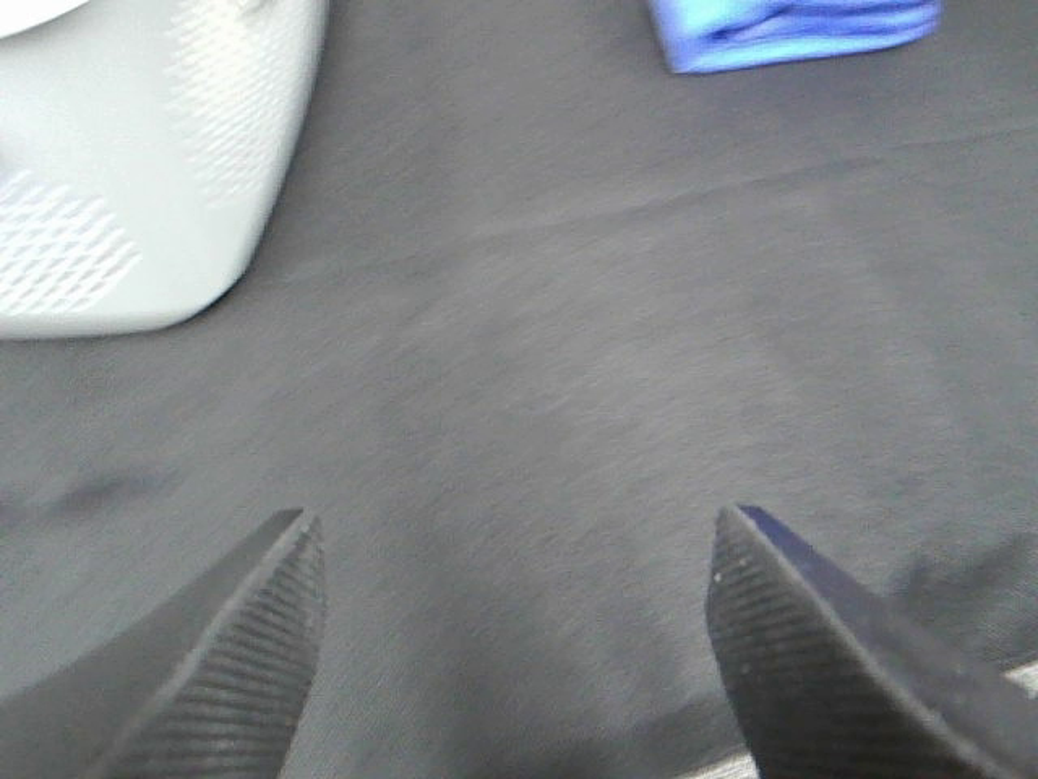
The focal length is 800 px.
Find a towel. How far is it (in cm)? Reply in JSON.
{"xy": [795, 33], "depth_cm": 51.5}
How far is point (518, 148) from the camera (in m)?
0.491
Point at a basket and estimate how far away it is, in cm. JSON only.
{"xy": [148, 163], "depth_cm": 33.3}
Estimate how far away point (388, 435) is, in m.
0.390
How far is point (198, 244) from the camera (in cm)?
38.5
